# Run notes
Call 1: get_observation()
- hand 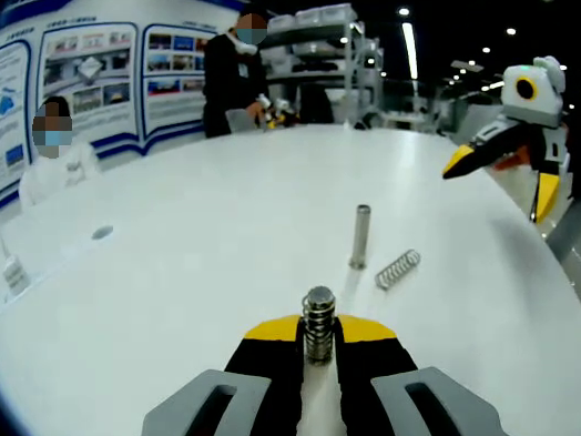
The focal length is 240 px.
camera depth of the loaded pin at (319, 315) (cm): 10.2
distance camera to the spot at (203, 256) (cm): 22.7
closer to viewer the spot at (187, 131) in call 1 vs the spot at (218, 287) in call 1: spot at (218, 287) in call 1
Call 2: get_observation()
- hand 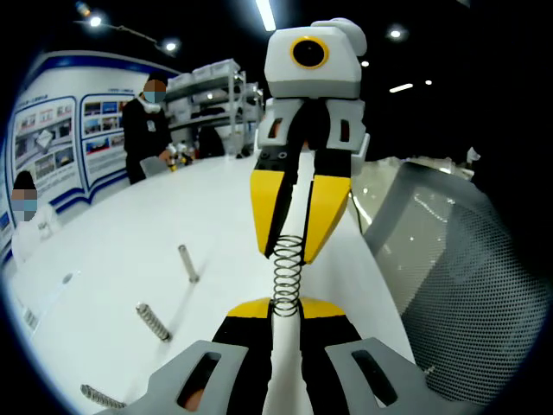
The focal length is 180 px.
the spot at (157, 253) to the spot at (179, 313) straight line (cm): 15.9
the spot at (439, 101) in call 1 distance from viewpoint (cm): 433.0
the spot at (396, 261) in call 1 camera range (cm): 18.8
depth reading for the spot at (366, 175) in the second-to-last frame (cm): 44.8
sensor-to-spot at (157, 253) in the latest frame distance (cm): 28.2
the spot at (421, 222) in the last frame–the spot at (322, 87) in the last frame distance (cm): 23.2
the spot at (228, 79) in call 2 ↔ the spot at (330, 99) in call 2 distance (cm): 257.2
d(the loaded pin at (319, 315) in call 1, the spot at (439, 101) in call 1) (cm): 620.2
